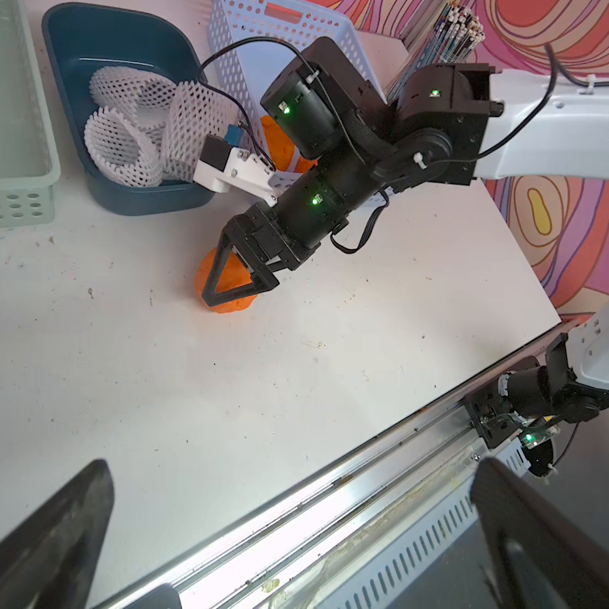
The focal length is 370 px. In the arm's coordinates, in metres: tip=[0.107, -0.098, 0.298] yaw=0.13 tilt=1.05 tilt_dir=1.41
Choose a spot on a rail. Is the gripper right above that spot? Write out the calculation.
Rail: pixel (334, 497)
Where the gripper would land: (140, 491)
Gap right in the image ≈ 0.192 m
Gap up in the image ≈ -0.005 m
Image right, in the arm's axes = (cos(yaw), sin(yaw)) = (cos(0.13), sin(0.13)) = (0.992, 0.130)
Image up, in the arm's axes = (-sin(yaw), cos(yaw)) = (-0.130, 0.992)
Move = gap right * image right + gap up * image up = 0.192 * (0.992, 0.130) + (-0.005) * (-0.130, 0.992) = (0.191, 0.020) m
New position = tip + move = (0.107, -0.098) + (0.191, 0.020) = (0.298, -0.078) m
Length of the move = sqrt(0.191^2 + 0.020^2) = 0.192 m
Lined up (within 0.02 m)? 0.192 >= 0.02, so no
